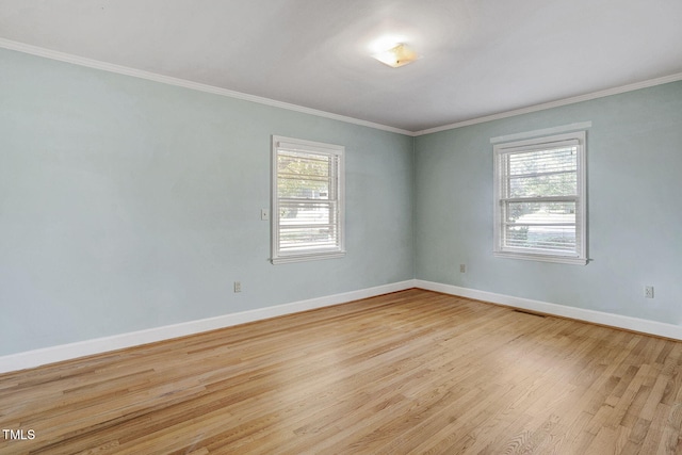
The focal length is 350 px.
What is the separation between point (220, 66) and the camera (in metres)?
3.18

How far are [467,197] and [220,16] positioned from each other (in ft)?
13.0

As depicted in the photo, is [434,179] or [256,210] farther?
[434,179]

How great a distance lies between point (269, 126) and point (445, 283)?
3.48 metres

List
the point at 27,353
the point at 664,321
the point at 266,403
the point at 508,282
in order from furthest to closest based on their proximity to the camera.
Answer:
the point at 508,282 > the point at 664,321 > the point at 27,353 > the point at 266,403

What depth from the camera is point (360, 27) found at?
251cm

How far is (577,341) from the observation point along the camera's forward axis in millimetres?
3377

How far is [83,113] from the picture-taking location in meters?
3.04

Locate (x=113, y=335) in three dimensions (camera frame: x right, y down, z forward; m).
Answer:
(-2.07, 0.98, 3.17)

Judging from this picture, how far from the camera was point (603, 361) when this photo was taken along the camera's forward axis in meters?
2.90

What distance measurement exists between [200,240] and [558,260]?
4.14m

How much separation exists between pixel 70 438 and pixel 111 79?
112 inches

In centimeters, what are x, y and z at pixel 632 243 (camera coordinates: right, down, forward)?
(308, 17, 369)

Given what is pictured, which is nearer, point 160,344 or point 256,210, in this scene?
point 160,344

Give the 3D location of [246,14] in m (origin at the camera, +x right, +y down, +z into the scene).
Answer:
(-0.64, -1.44, 2.35)

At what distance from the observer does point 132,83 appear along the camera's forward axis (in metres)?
3.26

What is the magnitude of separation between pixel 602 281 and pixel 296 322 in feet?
11.4

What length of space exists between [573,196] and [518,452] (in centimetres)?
330

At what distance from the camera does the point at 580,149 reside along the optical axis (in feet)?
13.2

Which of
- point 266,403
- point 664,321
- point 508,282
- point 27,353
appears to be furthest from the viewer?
point 508,282

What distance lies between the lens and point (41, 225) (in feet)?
9.41

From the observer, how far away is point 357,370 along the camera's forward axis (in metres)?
2.76
